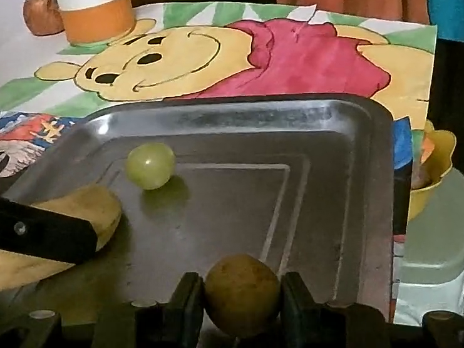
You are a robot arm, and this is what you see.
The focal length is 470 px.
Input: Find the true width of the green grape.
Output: Approx. 2.7 cm.
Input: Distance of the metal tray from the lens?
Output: Approx. 23.2 cm.
